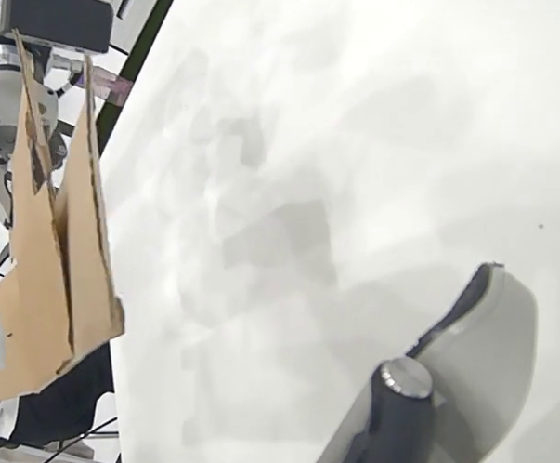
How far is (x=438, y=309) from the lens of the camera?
0.692 feet

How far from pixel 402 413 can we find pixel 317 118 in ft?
0.834

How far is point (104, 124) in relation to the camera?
41.35 inches

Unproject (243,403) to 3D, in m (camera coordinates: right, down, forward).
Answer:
(-0.024, 0.113, 0.294)

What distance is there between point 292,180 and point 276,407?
149 millimetres

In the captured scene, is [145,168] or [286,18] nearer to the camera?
[286,18]

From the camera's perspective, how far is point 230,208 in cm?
36.4

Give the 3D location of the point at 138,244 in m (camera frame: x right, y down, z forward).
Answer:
(-0.165, 0.011, 0.495)

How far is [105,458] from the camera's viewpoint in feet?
3.461

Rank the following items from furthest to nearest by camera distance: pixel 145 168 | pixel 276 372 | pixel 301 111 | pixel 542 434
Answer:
1. pixel 145 168
2. pixel 301 111
3. pixel 276 372
4. pixel 542 434

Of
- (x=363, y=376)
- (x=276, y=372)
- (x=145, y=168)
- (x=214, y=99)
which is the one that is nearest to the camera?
(x=363, y=376)

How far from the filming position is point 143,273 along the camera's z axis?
46.6 centimetres

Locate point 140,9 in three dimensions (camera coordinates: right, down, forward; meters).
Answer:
(-0.471, -0.769, 1.434)

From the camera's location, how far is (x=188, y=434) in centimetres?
33.4

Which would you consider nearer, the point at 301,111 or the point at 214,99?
the point at 301,111

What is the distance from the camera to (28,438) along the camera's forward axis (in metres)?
0.790

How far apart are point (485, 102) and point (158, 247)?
0.328 meters

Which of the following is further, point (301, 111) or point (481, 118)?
point (301, 111)

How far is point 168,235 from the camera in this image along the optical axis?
44.1 centimetres

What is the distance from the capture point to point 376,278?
0.791 ft

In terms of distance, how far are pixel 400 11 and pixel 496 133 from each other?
10.7cm

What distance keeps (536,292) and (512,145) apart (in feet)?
0.204

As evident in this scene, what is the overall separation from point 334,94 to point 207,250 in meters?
0.162
